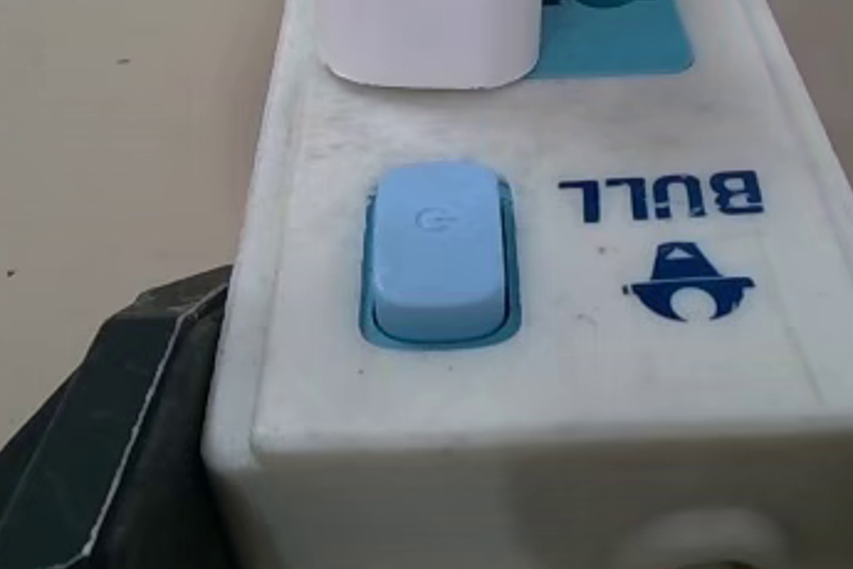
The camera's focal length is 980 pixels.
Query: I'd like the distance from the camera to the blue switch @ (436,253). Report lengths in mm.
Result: 77
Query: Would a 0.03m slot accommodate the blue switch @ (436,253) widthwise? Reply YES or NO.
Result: YES.
